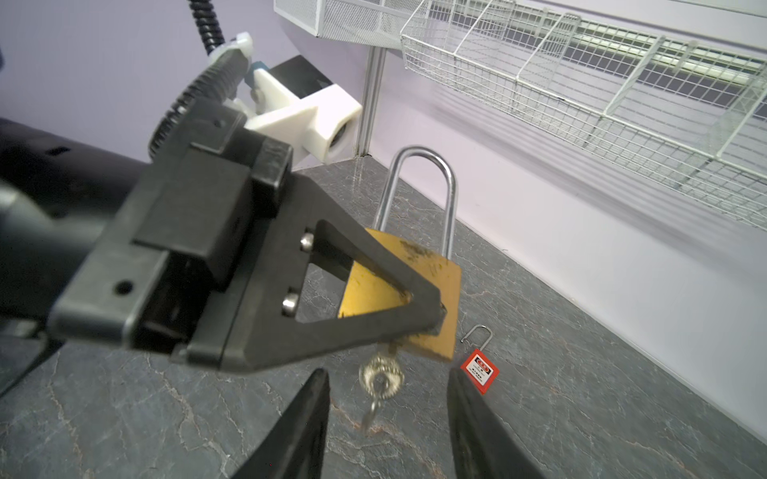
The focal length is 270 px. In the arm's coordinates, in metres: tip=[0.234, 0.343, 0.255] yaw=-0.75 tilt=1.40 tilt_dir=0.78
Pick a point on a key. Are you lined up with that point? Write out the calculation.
Key: pixel (380, 377)
Going straight down, the gripper lands: below the image
Gap right in the image ~ 0.001 m
Gap up in the image ~ 0.011 m
Image right, in the arm's axes = (cos(yaw), sin(yaw)) = (cos(-0.75), sin(-0.75)) = (0.732, -0.682)
Image up, in the arm's axes = (-sin(yaw), cos(yaw)) = (0.682, 0.732)
Move = gap right * image right + gap up * image up = 0.001 * (0.732, -0.682) + 0.011 * (0.682, 0.732) = (0.008, 0.007) m
Goal = tip + move = (0.234, 0.343) + (0.008, 0.007) = (0.242, 0.350) m
Length of the move = sqrt(0.008**2 + 0.007**2) = 0.011 m
Lined up (within 0.02 m)? 0.011 < 0.02, so yes
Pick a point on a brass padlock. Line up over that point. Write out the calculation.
Brass padlock: pixel (444, 331)
Going straight down, the gripper lands: below the image
Gap right in the image ~ 0.029 m
Gap up in the image ~ 0.027 m
Image right, in the arm's axes = (cos(yaw), sin(yaw)) = (cos(-0.75), sin(-0.75)) = (0.732, -0.682)
Image up, in the arm's axes = (-sin(yaw), cos(yaw)) = (0.682, 0.732)
Move = gap right * image right + gap up * image up = 0.029 * (0.732, -0.682) + 0.027 * (0.682, 0.732) = (0.040, 0.000) m
Goal = tip + move = (0.234, 0.343) + (0.040, 0.000) = (0.274, 0.343) m
Length of the move = sqrt(0.040**2 + 0.000**2) = 0.040 m
Lined up before moving (within 0.02 m)? 0.040 >= 0.02, so no
